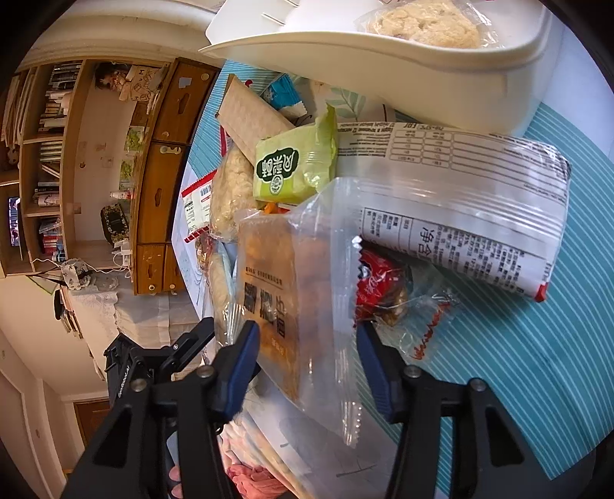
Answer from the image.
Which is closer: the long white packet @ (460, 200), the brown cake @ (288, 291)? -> The long white packet
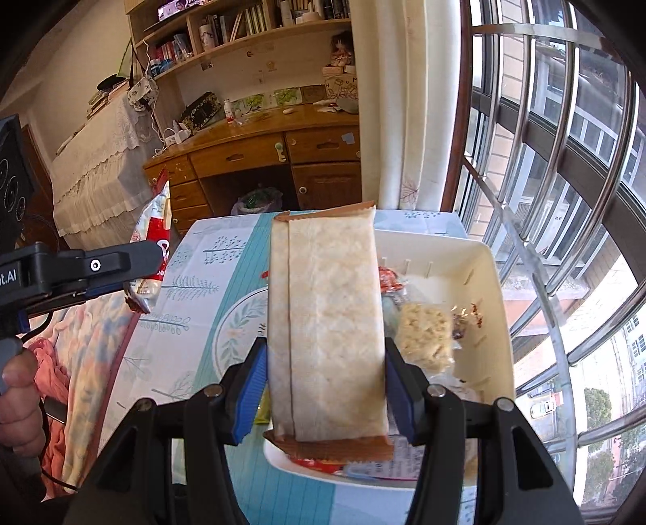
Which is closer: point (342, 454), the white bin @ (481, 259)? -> Point (342, 454)
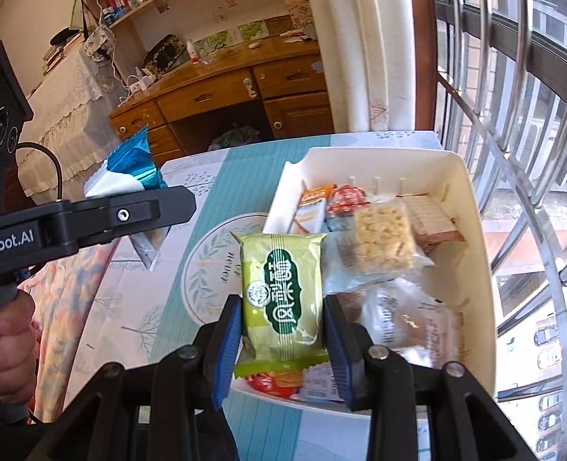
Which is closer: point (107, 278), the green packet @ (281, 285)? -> The green packet @ (281, 285)
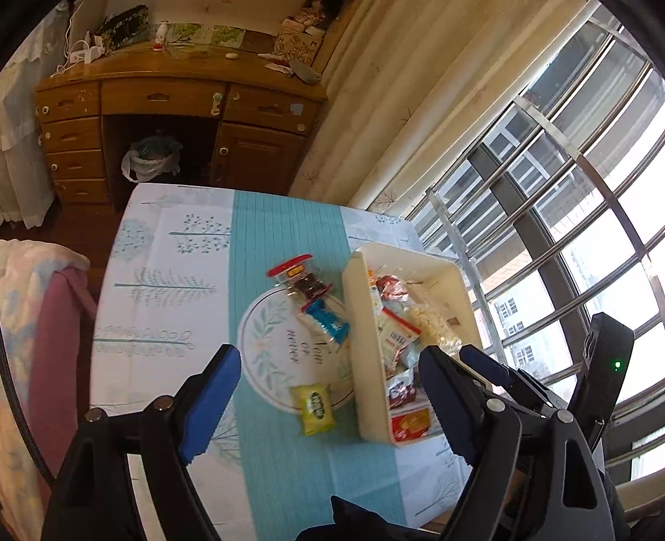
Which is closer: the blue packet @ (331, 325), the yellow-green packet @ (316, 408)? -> The yellow-green packet
